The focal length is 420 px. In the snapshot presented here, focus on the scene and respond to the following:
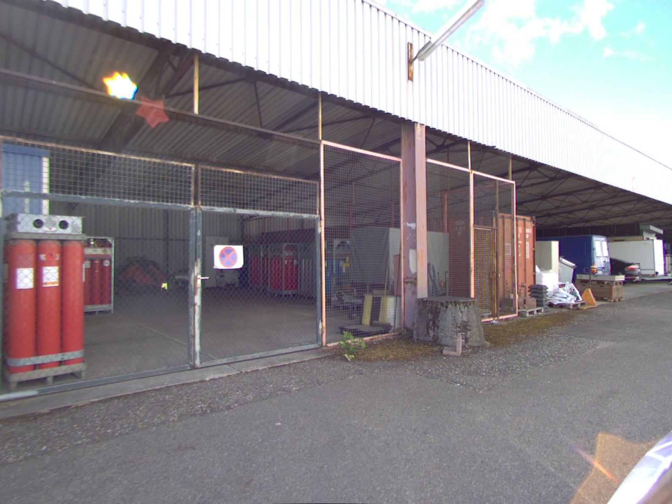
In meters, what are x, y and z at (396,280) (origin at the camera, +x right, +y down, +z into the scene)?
(1.16, 0.53, 8.04)

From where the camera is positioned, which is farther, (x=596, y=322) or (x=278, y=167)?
(x=278, y=167)

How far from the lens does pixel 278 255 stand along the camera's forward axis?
1507cm

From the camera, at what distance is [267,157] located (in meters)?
14.7

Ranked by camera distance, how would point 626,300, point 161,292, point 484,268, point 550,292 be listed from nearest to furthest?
point 484,268 → point 550,292 → point 626,300 → point 161,292

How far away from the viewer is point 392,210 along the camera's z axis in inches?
304

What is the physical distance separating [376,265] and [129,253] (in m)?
12.4

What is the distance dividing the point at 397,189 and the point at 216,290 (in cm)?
1239

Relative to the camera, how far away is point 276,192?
18.8 metres

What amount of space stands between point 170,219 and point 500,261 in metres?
14.6

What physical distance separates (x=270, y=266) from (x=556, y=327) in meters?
9.83

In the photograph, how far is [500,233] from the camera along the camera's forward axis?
32.1 feet

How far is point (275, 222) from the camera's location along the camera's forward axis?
885 inches

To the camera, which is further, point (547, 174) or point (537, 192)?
point (537, 192)

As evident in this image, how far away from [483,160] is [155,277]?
552 inches

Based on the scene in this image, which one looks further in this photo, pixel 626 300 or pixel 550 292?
pixel 626 300

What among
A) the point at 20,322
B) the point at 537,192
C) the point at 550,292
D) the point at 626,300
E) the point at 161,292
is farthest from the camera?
the point at 537,192

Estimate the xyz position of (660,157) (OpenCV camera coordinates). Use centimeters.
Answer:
(1409, -396, 1852)

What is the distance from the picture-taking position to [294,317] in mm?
9821

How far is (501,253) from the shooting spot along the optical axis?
11.3m

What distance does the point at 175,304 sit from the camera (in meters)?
12.4

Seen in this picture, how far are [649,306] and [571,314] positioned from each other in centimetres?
423

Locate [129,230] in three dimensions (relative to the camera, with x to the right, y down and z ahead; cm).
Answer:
(-891, -89, 1768)
